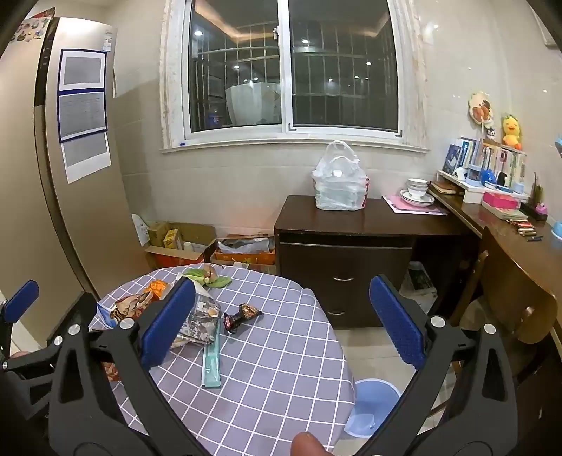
Q1. Please tell me the depth of the surface at [178, 307] as seen from the camera. I need it in cm. A rough figure will do. Tell me briefly.
A1. Around 9 cm.

Q2. Can you tell how far the surface at [299, 126] is from the camera in cm? A rough figure will do. Answer in a sentence.
A2. That's 115 cm.

Q3. The surface at [164, 173] and the surface at [299, 337]: which of them is farther from the lens? Answer in a sentence.
A3. The surface at [164, 173] is the more distant one.

Q4. distance from camera to the surface at [311, 275] in cm? A rough figure will do. Tell me briefly.
A4. 90 cm or so.

Q5. The surface at [153, 143] — depth in cm? A rough figure will do. Answer in a sentence.
A5. It's roughly 123 cm from the lens.

